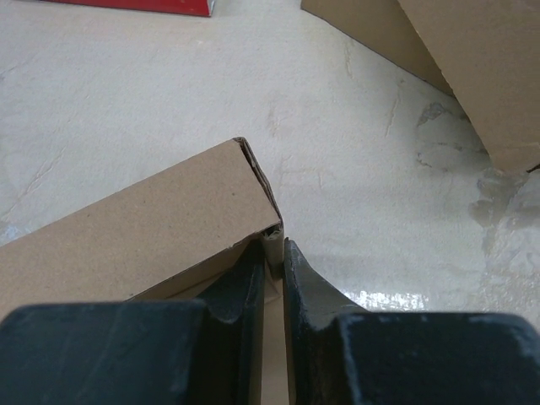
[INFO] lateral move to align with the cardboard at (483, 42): right: 9.9 cm
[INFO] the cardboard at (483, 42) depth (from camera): 15.5 cm
